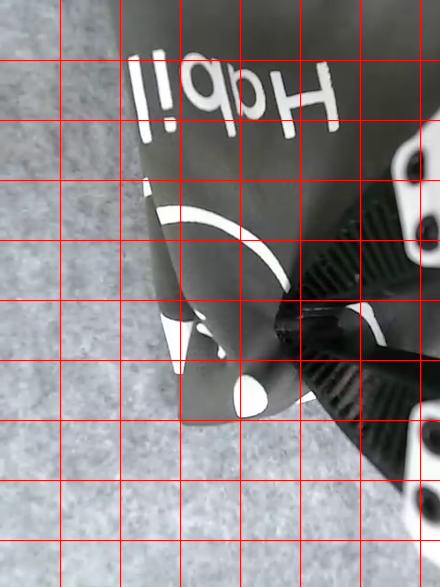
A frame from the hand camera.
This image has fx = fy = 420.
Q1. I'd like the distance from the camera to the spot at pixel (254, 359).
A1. About 11.2 cm

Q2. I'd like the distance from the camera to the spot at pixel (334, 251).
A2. About 10.0 cm

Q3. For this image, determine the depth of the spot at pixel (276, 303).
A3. About 11.9 cm

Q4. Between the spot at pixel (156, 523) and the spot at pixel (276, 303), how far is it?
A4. About 6.9 cm

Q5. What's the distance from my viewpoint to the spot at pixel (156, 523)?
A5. About 11.4 cm

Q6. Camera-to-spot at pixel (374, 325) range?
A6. About 12.3 cm

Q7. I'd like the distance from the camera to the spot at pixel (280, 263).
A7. About 11.9 cm

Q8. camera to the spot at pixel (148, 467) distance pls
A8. About 11.5 cm

